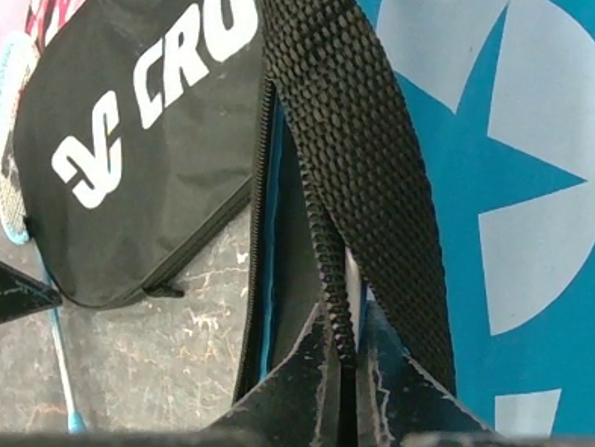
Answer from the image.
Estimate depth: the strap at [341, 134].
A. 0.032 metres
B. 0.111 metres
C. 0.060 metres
B
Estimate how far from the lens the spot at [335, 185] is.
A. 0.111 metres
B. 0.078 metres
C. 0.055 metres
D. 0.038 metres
A
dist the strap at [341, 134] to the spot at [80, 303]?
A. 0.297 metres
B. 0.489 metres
B
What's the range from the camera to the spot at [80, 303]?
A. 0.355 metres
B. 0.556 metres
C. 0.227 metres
B
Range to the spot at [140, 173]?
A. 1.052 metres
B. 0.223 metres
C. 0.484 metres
C
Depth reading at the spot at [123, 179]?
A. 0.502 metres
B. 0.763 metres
A
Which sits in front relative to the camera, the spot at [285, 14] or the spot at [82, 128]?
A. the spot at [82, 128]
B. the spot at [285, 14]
B
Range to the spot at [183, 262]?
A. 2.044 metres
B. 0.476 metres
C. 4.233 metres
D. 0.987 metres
B
